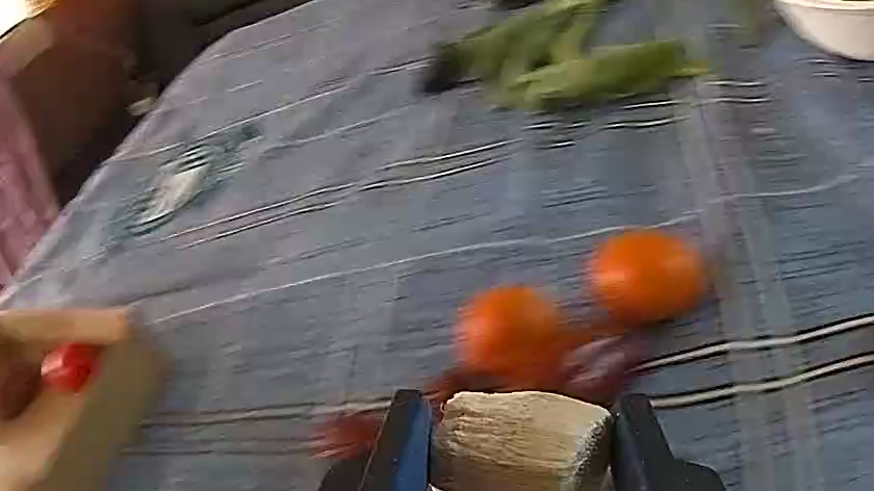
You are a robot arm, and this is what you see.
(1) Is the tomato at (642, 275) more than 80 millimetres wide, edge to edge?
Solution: No.
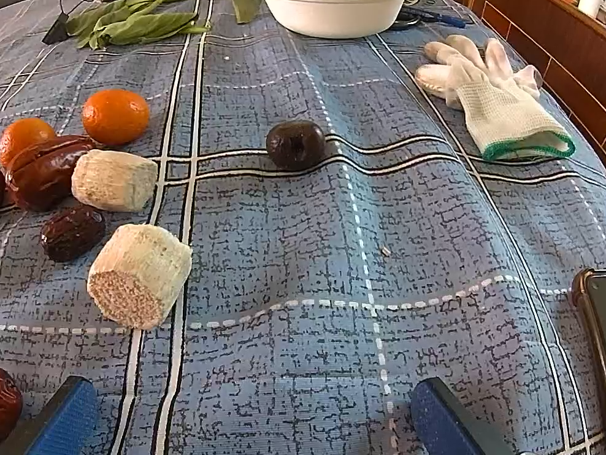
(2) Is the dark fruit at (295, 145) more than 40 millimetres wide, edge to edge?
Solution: No.
